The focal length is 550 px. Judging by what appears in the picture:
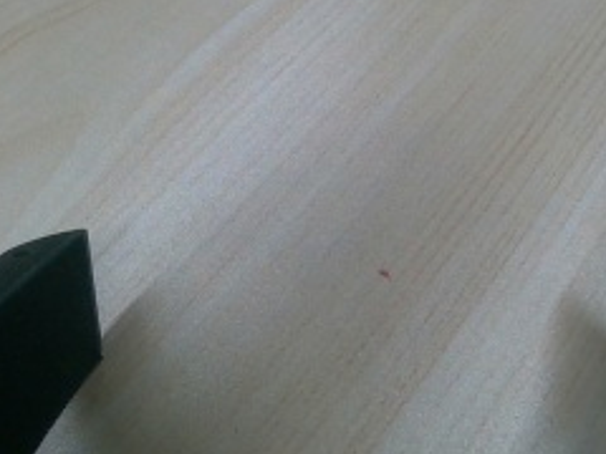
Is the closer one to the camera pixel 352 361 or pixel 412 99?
pixel 352 361

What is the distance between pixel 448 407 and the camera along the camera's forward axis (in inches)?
3.67

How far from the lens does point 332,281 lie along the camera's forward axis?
103 mm

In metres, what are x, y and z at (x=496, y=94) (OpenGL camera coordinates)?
(0.043, 0.029, -0.120)

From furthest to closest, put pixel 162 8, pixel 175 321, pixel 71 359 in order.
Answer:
pixel 162 8 > pixel 175 321 > pixel 71 359

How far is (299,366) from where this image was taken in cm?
9.6

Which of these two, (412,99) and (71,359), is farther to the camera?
(412,99)

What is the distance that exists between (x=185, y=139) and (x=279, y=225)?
1.13 inches

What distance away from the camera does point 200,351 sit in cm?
9.8

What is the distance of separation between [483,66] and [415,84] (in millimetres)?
17

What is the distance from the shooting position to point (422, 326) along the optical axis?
0.099 meters

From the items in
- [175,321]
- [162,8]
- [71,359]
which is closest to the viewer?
[71,359]

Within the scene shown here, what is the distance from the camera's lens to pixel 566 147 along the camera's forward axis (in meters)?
0.114

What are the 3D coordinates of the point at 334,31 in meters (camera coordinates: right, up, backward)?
(0.008, 0.047, -0.129)

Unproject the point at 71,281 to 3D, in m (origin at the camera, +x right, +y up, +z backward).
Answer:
(-0.033, -0.008, -0.079)

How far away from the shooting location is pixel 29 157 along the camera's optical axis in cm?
11.6

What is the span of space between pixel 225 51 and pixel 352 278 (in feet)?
0.204

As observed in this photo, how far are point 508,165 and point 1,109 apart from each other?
110mm

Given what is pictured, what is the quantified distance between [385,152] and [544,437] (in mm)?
60

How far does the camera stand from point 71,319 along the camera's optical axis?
0.258 feet

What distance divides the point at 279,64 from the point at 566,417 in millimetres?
92

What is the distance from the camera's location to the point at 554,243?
0.105 m

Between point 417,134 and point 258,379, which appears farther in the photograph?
point 417,134
